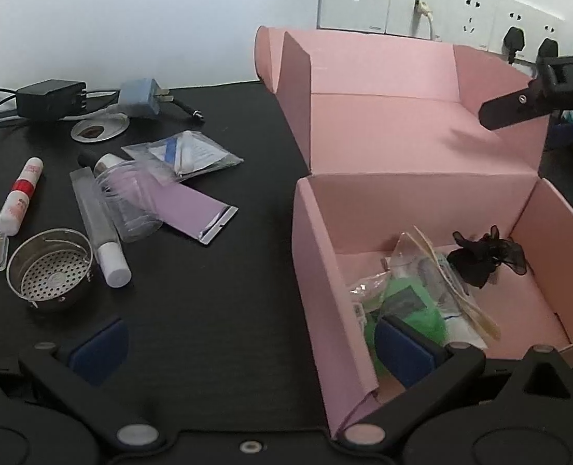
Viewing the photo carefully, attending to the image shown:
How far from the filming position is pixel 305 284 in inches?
7.55

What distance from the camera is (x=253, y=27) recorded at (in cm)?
39.3

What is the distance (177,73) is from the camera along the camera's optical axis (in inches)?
16.11

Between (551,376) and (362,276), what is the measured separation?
15.1 cm

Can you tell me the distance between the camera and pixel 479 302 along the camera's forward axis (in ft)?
0.70

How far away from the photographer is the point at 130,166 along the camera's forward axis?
0.831 ft

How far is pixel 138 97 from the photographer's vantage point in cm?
31.6

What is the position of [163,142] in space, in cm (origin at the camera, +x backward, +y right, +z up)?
(-29.7, -9.9, 7.3)

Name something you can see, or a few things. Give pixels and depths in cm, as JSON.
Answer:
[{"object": "plastic pouch", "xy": [188, 154], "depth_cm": 28.0}, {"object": "black fabric flower", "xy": [486, 255], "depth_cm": 21.2}, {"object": "open box", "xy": [431, 223], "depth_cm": 23.2}, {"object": "white cap", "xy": [113, 265], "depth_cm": 19.4}, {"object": "black desk", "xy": [229, 307], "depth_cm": 20.1}, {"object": "perforated metal strainer", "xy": [51, 268], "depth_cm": 19.6}]

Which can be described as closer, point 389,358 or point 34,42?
point 389,358

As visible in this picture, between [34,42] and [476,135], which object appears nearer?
[476,135]

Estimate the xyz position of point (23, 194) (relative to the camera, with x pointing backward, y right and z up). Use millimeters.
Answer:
(-229, -186, 27)

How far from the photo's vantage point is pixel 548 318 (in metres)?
0.21

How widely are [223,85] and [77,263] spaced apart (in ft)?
0.94

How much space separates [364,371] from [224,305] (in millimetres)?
104

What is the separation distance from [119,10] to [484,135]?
1.239ft

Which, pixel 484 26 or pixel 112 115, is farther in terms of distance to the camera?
pixel 484 26

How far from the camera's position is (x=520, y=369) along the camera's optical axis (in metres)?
0.08
